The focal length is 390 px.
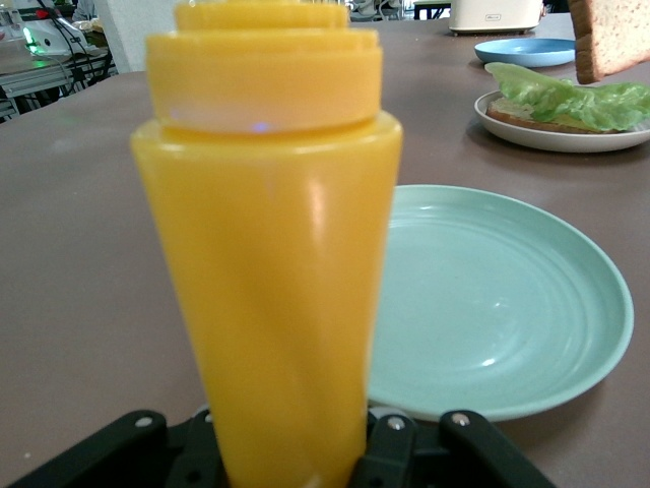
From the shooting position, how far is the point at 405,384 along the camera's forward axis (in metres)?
0.178

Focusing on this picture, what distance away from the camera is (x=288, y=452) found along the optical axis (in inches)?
3.31

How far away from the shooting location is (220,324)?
67mm

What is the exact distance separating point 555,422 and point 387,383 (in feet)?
0.245

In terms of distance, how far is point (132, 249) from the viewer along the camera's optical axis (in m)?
0.314

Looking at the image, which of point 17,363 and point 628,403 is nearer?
point 628,403

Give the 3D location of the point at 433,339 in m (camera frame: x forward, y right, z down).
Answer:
(0.207, 0.056, 0.049)

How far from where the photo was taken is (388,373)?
0.186 metres

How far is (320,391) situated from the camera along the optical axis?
77 millimetres

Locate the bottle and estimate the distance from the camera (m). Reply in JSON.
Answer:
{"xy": [275, 255], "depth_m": 0.060}

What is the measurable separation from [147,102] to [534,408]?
762mm

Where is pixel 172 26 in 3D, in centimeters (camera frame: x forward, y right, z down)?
(103.9, -41.5, -58.3)

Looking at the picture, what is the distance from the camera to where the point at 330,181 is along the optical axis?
0.192 ft

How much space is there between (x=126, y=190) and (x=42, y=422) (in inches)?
10.54

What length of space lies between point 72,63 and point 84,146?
3.515ft

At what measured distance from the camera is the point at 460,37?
3.380ft

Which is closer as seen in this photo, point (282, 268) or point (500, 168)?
point (282, 268)

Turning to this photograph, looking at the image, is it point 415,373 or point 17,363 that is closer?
point 415,373
